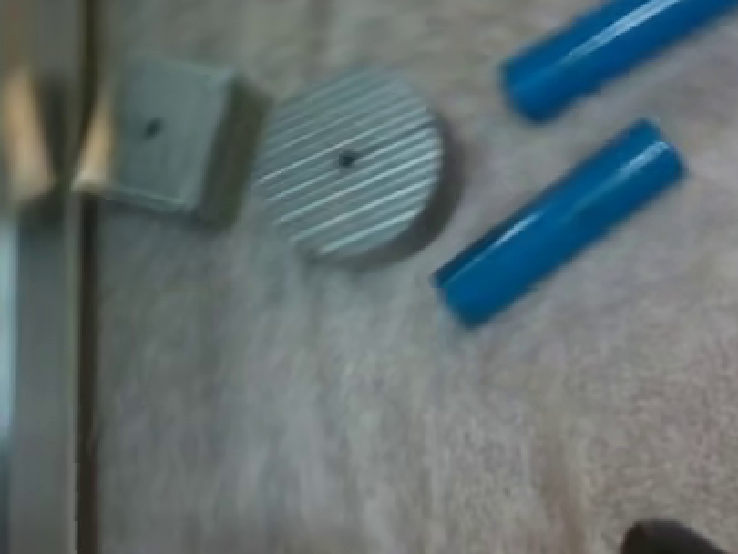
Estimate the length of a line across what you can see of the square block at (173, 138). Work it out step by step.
True span: about 4.1 cm
Endpoints: (152, 211), (196, 62)
Span in the image = sqrt((196 - 152)^2 + (211 - 62)^2) = 155 px
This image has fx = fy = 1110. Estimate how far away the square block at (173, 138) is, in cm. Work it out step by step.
Distance from the camera = focal length * true span / span in the image = 1110 * 4.1 / 155 = 29.4 cm
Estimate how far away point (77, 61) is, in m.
0.309
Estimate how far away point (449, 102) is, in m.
0.290
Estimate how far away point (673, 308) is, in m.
0.264
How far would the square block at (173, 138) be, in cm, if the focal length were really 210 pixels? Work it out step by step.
Distance from the camera = focal length * true span / span in the image = 210 * 4.1 / 155 = 5.6 cm
